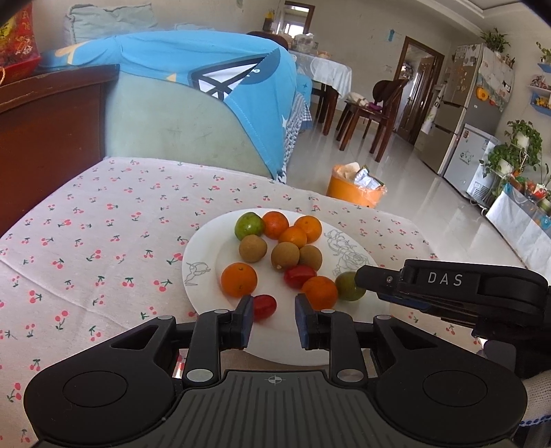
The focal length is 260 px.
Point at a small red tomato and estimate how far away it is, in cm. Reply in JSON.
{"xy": [295, 277], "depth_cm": 23.3}
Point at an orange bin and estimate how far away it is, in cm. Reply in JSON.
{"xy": [341, 189], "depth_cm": 80.7}
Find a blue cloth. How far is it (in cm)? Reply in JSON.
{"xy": [209, 61], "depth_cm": 30.1}
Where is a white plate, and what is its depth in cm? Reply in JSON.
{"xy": [213, 247], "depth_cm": 25.1}
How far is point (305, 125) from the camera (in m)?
1.860
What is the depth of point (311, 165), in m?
1.668
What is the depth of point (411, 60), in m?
3.510
